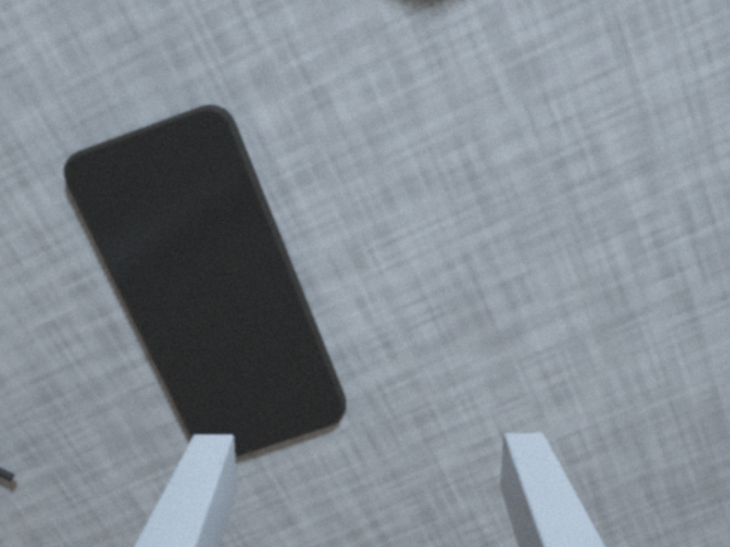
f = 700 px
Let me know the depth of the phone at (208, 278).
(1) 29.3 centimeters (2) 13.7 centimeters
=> (1)
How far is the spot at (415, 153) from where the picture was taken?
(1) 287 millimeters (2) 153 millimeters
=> (1)
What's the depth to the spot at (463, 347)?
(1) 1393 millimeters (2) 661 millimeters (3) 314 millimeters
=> (3)
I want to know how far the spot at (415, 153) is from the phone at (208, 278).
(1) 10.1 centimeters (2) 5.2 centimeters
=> (1)
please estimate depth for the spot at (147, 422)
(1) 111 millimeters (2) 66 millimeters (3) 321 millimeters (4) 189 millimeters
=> (3)
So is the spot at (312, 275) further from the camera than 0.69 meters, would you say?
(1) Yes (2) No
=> (2)
